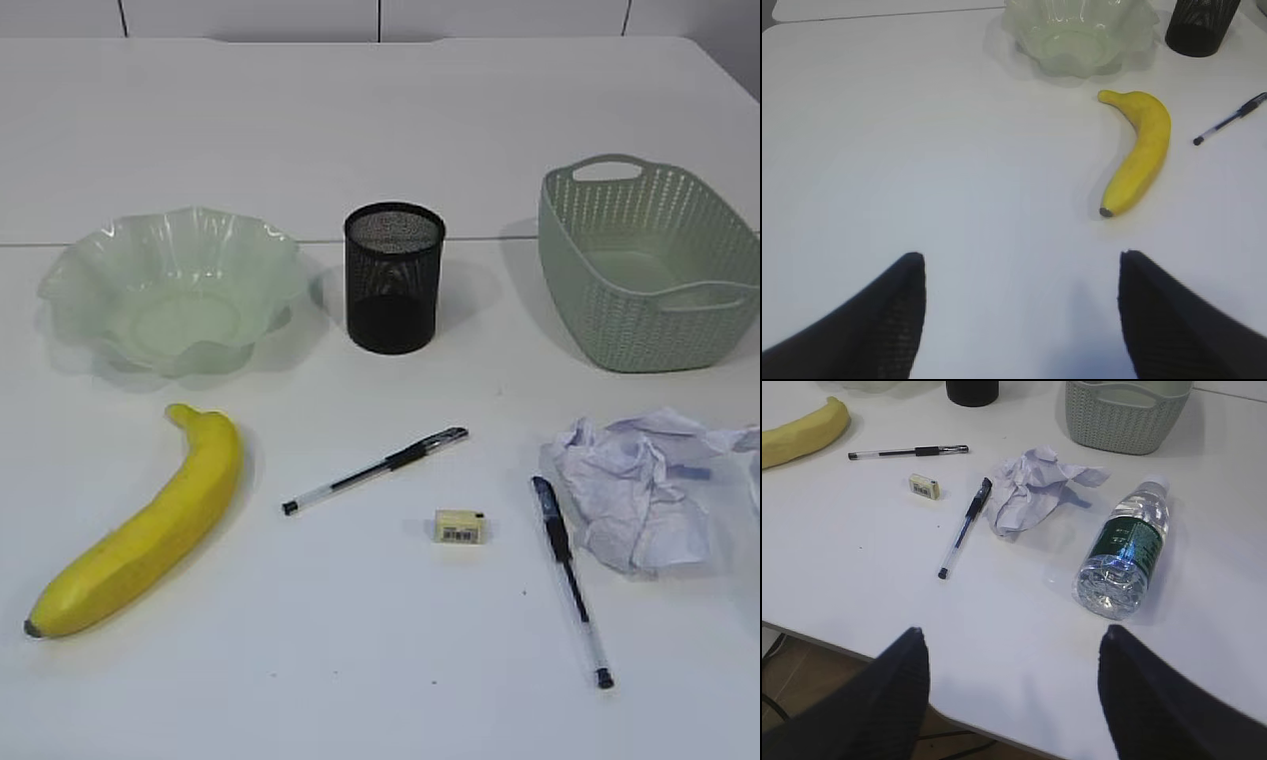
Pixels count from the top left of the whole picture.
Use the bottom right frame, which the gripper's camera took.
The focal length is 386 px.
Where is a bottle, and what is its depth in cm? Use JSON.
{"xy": [1124, 549], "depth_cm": 34.3}
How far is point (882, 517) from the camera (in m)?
0.438
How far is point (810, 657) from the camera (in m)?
1.071
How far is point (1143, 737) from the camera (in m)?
0.086
